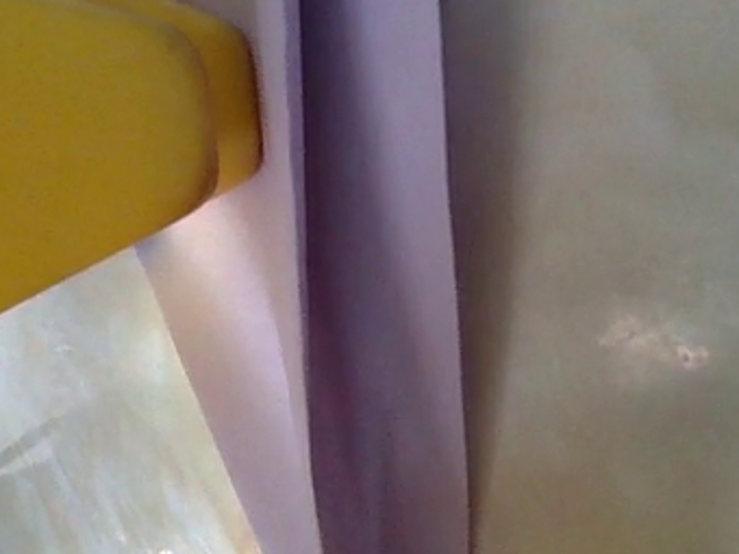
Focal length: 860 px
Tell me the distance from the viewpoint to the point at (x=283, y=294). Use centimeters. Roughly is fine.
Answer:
9 centimeters.
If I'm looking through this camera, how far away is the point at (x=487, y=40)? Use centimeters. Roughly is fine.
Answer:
6 centimeters.
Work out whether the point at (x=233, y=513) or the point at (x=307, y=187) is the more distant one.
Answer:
The point at (x=233, y=513).
